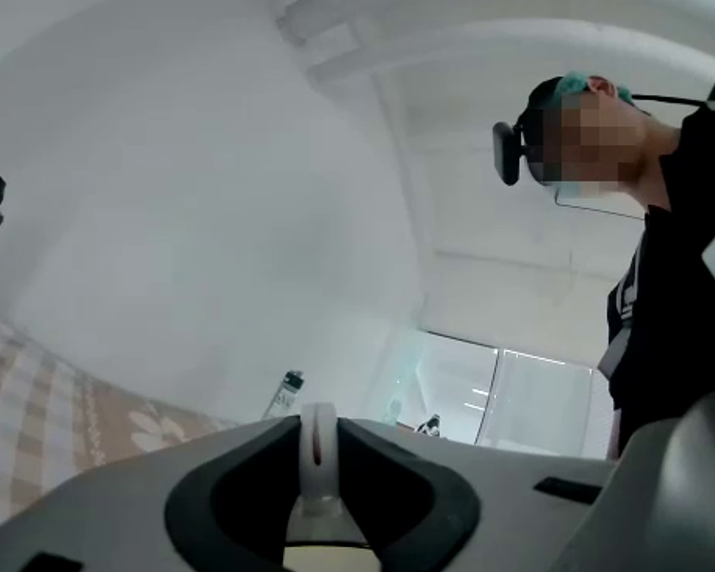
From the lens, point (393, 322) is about 160cm away.
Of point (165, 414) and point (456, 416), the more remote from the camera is point (456, 416).
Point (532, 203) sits 156cm from the camera.
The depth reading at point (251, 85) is 51cm.
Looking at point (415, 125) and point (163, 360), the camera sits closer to point (163, 360).
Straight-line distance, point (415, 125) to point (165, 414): 200cm.
